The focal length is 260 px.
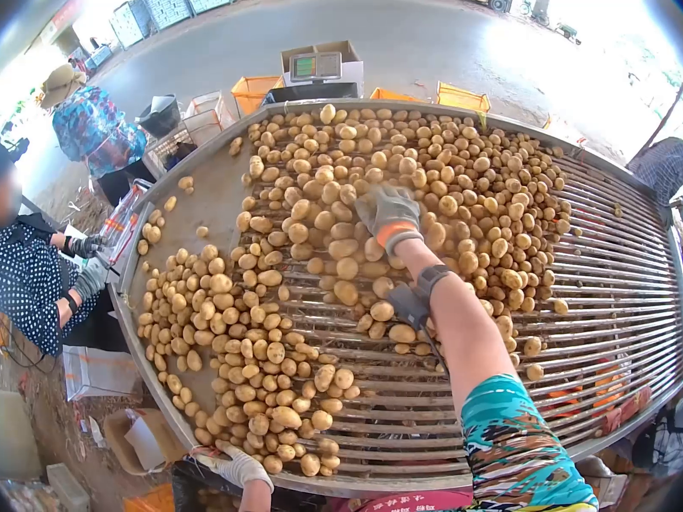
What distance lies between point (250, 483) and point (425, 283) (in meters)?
0.457

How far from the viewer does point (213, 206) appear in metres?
0.670

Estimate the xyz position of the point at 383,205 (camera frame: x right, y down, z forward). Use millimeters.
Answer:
(79, -94, 482)

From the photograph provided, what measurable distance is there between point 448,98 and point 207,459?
193.8 cm

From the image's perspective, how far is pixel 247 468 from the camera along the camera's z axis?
342 mm

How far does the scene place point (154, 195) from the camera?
674mm

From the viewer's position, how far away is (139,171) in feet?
3.971

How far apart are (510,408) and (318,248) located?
0.471 m

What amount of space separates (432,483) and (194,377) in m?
0.566

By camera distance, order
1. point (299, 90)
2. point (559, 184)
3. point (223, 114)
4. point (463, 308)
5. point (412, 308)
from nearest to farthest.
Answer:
point (463, 308), point (412, 308), point (559, 184), point (299, 90), point (223, 114)

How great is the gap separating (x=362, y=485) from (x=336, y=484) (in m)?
0.051

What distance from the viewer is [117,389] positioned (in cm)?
89.4

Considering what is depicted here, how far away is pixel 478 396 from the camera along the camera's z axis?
197 mm

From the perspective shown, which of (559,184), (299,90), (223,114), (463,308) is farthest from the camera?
(223,114)

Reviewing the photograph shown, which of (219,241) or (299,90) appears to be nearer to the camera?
(219,241)

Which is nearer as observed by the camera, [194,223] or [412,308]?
[412,308]

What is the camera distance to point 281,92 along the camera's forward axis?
1.028m

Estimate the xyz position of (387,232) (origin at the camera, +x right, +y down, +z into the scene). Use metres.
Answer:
(0.084, -0.044, 0.480)

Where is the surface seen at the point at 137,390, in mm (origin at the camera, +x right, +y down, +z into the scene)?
(-1117, 718, 961)

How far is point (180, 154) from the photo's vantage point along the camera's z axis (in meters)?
1.476

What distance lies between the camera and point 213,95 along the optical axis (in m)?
1.189

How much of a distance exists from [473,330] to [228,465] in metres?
0.493
